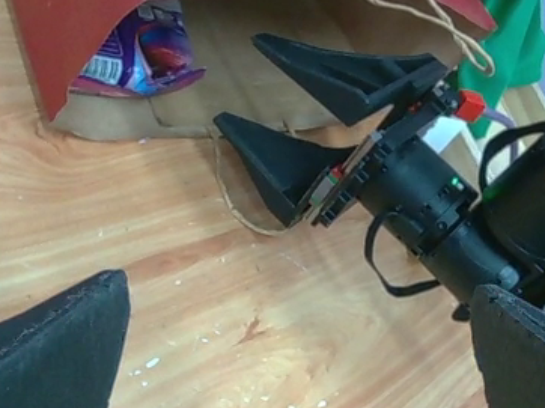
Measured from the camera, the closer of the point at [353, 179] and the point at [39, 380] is the point at [39, 380].
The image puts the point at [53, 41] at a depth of 0.338 meters.
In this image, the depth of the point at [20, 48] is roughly 0.383 meters.
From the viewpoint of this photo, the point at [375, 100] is 0.321 meters away.
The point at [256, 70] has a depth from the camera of 0.498 meters.
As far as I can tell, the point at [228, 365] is 0.372 meters from the camera.
